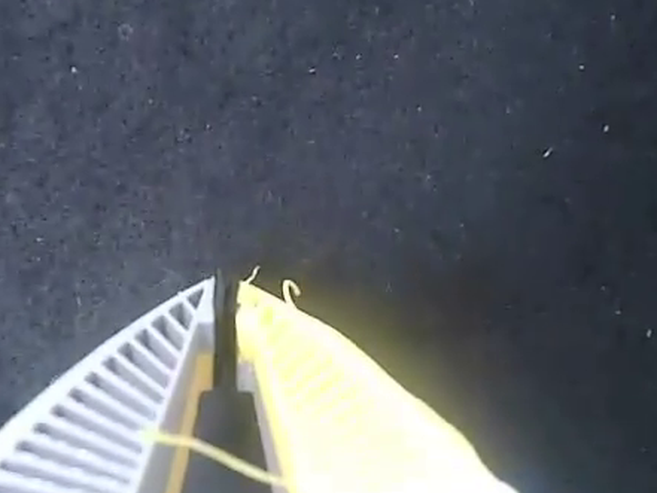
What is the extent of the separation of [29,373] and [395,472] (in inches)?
3.26

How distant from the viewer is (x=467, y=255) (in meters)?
0.14

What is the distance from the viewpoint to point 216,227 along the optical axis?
5.28 inches

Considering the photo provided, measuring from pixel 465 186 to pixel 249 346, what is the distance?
0.06m

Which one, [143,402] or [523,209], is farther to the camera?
[523,209]

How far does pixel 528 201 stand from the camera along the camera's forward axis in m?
0.14

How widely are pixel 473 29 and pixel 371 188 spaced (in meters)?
0.04

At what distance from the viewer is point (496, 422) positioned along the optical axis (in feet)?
0.46

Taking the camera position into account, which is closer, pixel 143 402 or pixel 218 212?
pixel 143 402

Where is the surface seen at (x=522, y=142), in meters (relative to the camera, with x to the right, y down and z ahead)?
(0.039, -0.021, 0.138)

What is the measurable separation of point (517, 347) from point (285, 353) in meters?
0.05

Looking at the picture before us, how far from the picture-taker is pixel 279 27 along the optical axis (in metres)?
0.14

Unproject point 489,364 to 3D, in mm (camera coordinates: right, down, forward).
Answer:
(32, 23, 139)

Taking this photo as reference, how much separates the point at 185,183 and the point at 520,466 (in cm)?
8.7

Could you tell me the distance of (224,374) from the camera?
5.14 inches

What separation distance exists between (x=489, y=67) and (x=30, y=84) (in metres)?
0.09

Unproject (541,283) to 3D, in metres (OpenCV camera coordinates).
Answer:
(0.042, 0.007, 0.139)

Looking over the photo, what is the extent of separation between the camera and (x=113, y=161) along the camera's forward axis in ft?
0.43

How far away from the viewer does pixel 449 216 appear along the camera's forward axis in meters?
0.14

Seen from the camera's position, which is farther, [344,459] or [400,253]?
[400,253]

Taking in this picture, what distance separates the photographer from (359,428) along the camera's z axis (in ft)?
0.30
